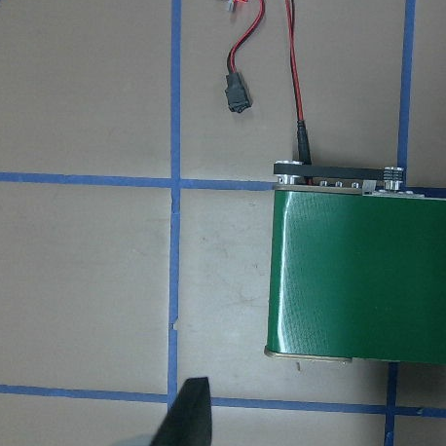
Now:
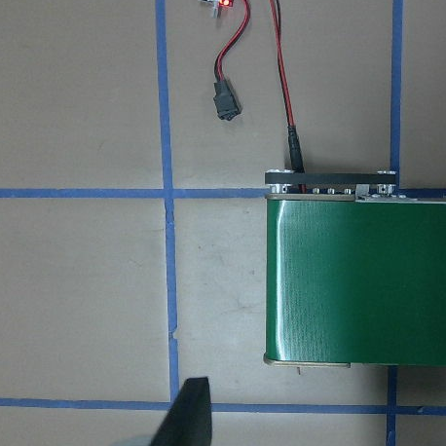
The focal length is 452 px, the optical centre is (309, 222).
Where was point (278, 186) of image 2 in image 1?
[285, 177]
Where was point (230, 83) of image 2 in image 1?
[242, 76]
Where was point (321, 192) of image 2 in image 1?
[329, 185]
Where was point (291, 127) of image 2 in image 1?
[301, 121]
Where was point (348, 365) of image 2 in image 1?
[349, 360]
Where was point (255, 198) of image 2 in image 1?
[262, 190]
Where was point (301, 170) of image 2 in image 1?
[309, 163]
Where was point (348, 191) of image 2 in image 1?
[355, 185]
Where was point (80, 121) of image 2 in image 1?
[91, 108]
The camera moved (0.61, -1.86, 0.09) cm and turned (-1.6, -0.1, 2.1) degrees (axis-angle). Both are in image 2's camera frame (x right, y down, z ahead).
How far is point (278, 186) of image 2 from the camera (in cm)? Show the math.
Match in image 1: (285, 177)
Lens distortion: small
Without the rotation = (285, 177) rotated by (1.6, 0.1, -2.1) degrees = (284, 165)
Parallax in y = 165 - 186 = -21 px
Pixels from centre = 165 - 222 = -57 px
Depth = (focal length · move down - pixels from centre · move ahead) / parallax = (452 · (-1.86) - (-57) · 0.09) / (-21) = (-840.72 - (-5.13)) / (-21) = -835.59 / (-21) = 39.8 cm
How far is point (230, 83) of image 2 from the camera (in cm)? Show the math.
Match in image 1: (242, 76)
Lens distortion: small
Without the rotation = (242, 76) rotated by (1.6, 0.1, -2.1) degrees = (237, 65)
Parallax in y = 65 - 83 = -18 px
Pixels from centre = 65 - 222 = -157 px
Depth = (focal length · move down - pixels from centre · move ahead) / parallax = (452 · (-1.86) - (-157) · 0.09) / (-18) = (-840.72 - (-14.13)) / (-18) = -826.59 / (-18) = 45.9 cm
